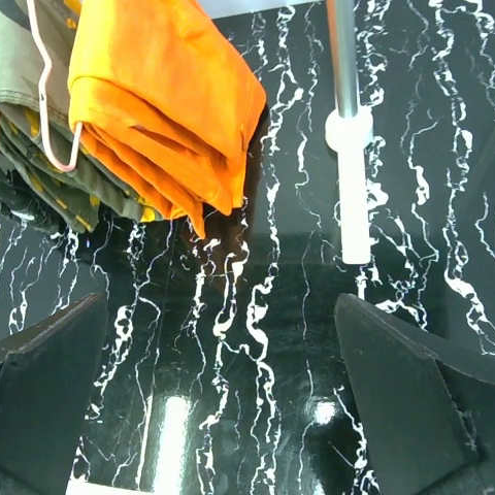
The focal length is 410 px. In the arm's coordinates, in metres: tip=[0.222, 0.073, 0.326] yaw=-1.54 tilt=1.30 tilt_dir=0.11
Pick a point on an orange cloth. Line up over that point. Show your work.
Orange cloth: at (169, 102)
Going straight down, the gripper lands at: (302, 387)
Error right in the image ≈ -0.086 m
Error up in the image ≈ 0.240 m
Image right, in the arm's axes = (cos(yaw), sin(yaw)) = (cos(-1.54), sin(-1.54)) = (0.031, -1.000)
Image up, in the arm's axes = (-sin(yaw), cos(yaw)) = (1.000, 0.031)
Move = error right × image right + error up × image up = -0.086 × (0.031, -1.000) + 0.240 × (1.000, 0.031) = (0.237, 0.093) m
New position = tip + move = (0.222, 0.073) + (0.237, 0.093) = (0.459, 0.166) m
Length of the move = √(0.237² + 0.093²) = 0.255 m
Lined up already (within 0.02 m)? 0.255 ≥ 0.02, so no
